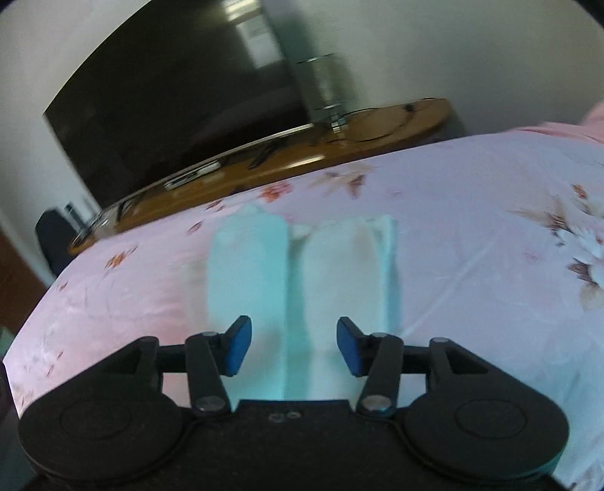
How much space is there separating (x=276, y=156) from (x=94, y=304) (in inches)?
27.99

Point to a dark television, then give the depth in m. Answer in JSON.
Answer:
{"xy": [170, 113], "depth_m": 0.879}

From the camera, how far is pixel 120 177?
110.2 centimetres

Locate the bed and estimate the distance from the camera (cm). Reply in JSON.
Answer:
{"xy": [472, 234], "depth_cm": 26.8}

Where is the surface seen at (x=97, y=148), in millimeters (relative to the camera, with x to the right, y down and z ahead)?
(-927, -510, 997)

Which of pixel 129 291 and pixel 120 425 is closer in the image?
pixel 120 425

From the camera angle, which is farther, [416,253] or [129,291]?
[129,291]

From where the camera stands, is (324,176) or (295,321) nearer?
(295,321)

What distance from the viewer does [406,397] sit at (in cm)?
16.4

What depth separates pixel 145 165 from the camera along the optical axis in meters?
1.045

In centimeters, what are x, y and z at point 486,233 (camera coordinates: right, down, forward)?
(21.2, -2.7, 26.1)

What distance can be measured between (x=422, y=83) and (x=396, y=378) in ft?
3.891

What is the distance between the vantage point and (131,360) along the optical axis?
0.250 feet

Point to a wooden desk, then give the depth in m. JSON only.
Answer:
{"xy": [378, 132], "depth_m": 0.787}

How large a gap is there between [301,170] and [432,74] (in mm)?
698

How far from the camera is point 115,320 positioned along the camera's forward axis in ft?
1.267

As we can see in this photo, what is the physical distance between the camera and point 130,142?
3.185ft

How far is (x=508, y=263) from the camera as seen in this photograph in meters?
0.223

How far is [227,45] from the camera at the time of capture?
2.264ft

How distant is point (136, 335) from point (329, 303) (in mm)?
268
